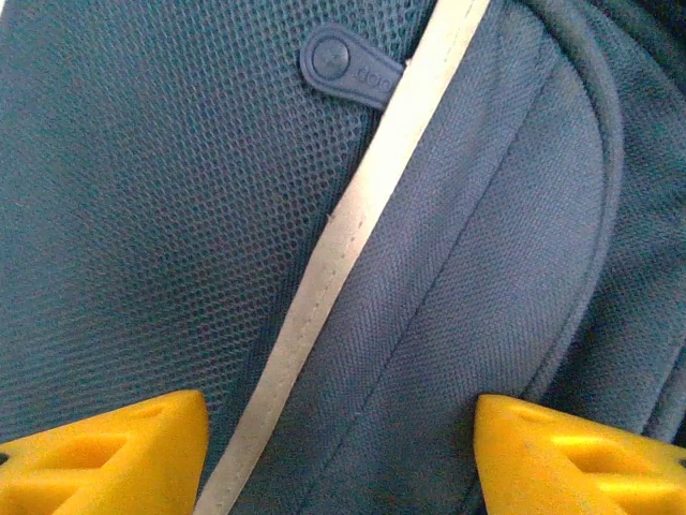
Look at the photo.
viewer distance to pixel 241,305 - 10 centimeters
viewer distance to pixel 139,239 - 10 centimeters
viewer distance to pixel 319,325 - 9 centimeters
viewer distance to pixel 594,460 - 7 centimeters
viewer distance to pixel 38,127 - 11 centimeters
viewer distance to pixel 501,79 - 8 centimeters
